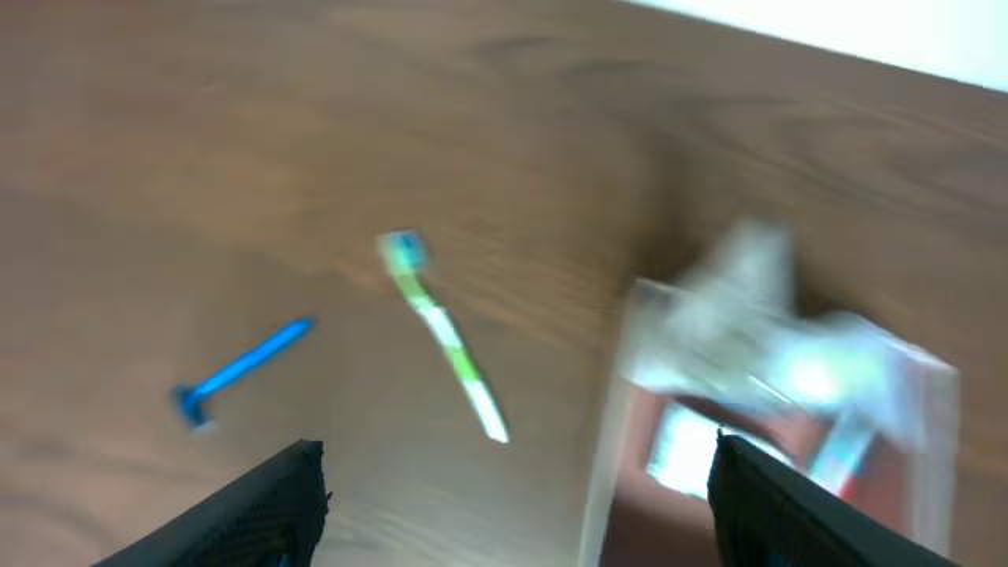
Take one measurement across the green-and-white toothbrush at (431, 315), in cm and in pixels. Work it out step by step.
Actual size ≈ 18.6 cm
Edges: (393, 231), (487, 435)
Size in pixels = √((487 - 393)² + (435 - 231)²) = 225 px
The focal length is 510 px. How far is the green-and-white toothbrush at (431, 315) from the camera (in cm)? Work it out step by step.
Depth = focal length · actual size / size in pixels = 510 · 18.6 / 225 = 42.2 cm
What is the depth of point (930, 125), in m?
0.46
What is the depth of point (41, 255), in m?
0.44
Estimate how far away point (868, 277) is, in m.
0.42
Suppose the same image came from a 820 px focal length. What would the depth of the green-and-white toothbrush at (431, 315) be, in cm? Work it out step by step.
Depth = focal length · actual size / size in pixels = 820 · 18.6 / 225 = 67.8 cm
